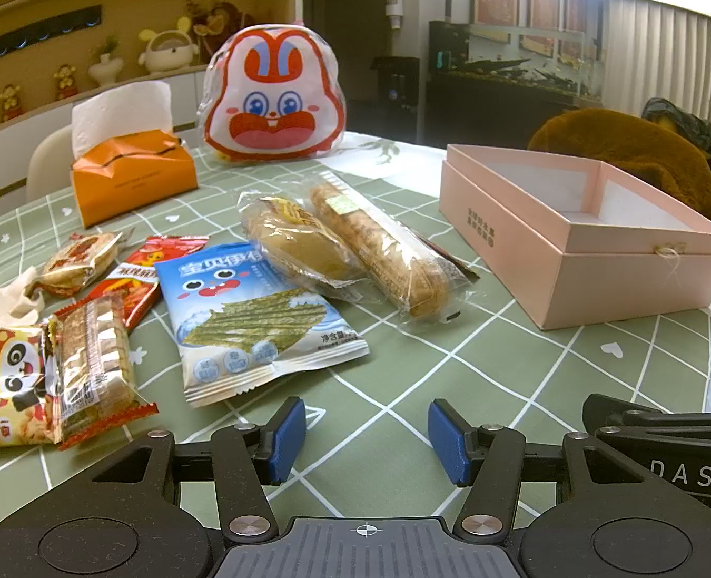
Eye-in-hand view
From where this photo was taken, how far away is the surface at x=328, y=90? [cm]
Around 54.0 cm.

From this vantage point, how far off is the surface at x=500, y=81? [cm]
187.0 cm.

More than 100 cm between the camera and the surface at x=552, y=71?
Yes.

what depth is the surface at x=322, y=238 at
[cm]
The surface at x=322, y=238 sits about 22.6 cm away.

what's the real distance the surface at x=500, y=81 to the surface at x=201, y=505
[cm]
Close to 231.0 cm.

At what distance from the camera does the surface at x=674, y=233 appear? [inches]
About 7.7 in.

